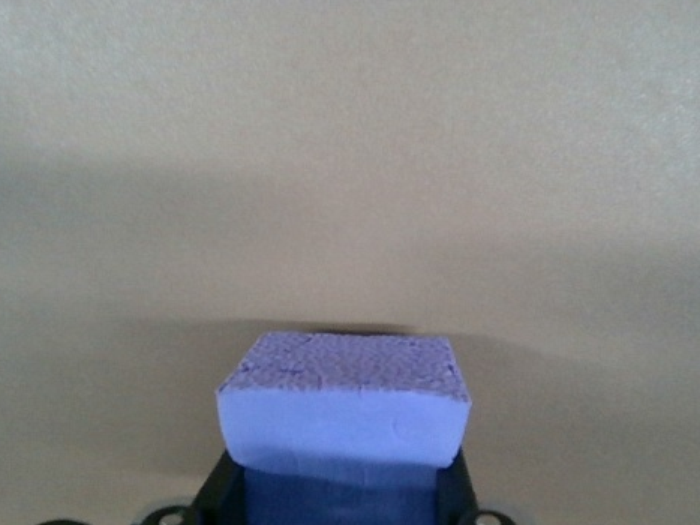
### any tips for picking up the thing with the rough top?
grip it gently by its sides, since it looks like it could be soft and might dent.

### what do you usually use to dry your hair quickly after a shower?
a hair dryer

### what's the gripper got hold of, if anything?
it looks like it has a purple-blue block between its black parts.

### Camera-to-purple cube at <342, 407> range?
~13.2 centimeters

### Compute the norm of the vector from the purple cube at <342, 407> to the spot at <41, 207>.
~14.5 centimeters

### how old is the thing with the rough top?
can't tell from the photo

